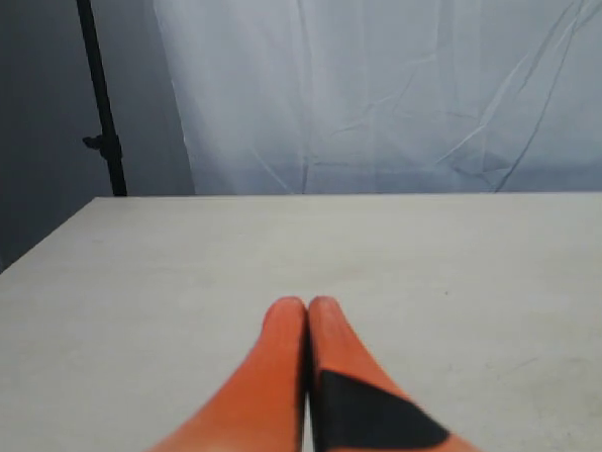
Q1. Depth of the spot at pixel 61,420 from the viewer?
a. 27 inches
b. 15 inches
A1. b

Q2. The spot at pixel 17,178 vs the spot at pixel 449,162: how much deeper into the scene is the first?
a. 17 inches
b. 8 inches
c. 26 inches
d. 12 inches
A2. d

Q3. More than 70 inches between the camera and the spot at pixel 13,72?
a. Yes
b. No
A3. b

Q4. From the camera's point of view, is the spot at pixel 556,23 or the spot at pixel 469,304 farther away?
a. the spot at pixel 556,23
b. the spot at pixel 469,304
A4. a

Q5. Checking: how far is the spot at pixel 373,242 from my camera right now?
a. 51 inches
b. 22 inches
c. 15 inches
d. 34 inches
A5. b

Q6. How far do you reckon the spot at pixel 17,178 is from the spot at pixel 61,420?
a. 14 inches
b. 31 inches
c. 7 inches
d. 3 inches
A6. b

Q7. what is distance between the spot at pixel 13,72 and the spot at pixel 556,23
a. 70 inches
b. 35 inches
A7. b

